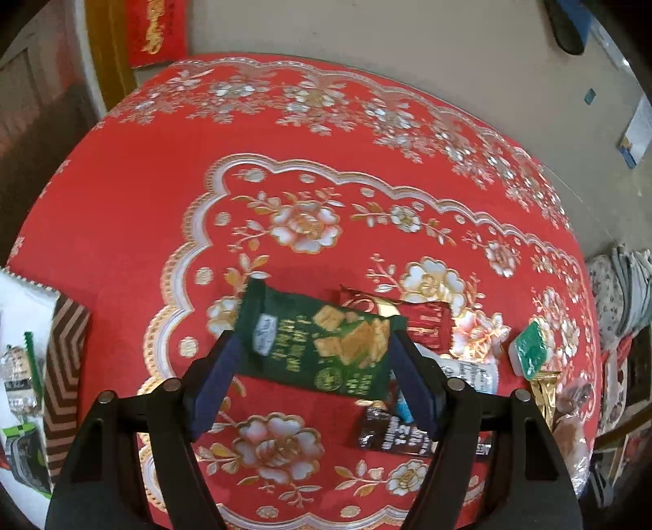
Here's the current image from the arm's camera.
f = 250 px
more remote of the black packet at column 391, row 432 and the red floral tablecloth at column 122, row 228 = red floral tablecloth
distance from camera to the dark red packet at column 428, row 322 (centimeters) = 15.1
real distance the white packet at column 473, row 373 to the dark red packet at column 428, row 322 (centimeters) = 4.9
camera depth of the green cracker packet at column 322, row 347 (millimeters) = 127
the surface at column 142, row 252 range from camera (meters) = 0.145
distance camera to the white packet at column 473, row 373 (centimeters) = 12.9
